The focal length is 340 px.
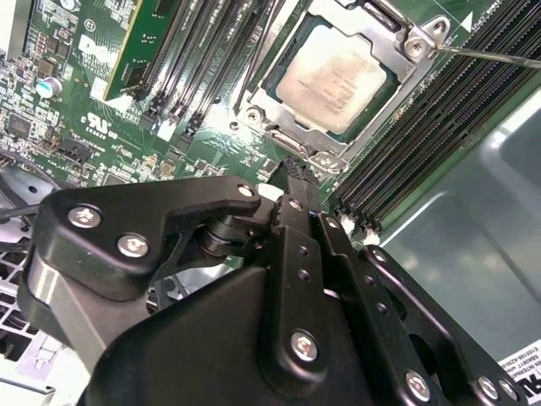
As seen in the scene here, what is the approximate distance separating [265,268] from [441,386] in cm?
5.4

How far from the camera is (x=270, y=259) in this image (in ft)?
0.301

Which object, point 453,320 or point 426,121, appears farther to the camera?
point 426,121

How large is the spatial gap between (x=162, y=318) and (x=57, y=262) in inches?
0.95

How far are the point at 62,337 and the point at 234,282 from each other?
0.040m

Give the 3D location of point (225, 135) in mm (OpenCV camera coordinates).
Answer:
(-24, -37, 187)

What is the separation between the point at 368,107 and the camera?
17.1cm

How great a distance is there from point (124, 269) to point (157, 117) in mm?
120

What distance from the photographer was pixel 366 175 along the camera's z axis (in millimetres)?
196

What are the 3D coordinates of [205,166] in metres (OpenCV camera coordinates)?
(-0.037, -0.021, 0.198)

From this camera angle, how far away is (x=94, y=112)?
0.594 ft

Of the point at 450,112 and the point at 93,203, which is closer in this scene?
the point at 93,203

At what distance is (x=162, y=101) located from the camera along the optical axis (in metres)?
0.171

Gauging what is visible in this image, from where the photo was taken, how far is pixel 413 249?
0.194m

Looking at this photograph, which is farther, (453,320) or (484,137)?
(484,137)

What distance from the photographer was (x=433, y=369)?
90 mm

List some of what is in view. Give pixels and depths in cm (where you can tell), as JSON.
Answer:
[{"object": "thin metal rod", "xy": [489, 57]}, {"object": "cpu cover", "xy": [384, 114], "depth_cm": 17.5}]

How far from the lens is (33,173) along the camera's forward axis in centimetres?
20.4
